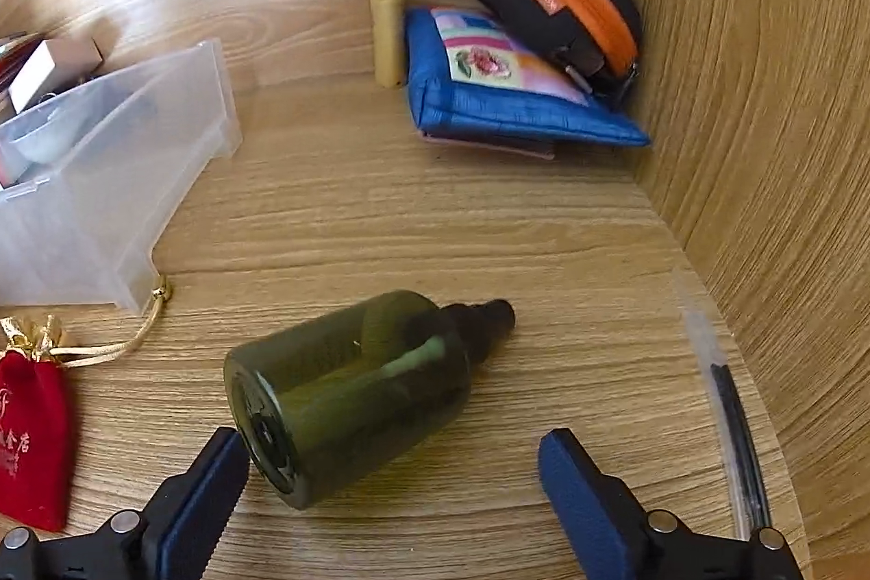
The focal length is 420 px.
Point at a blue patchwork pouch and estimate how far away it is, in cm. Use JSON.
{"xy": [503, 82], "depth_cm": 18.0}
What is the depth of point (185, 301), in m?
0.168
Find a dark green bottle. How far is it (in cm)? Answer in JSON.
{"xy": [359, 391], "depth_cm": 9.2}
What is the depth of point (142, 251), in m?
0.165
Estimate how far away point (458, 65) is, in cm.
18.0
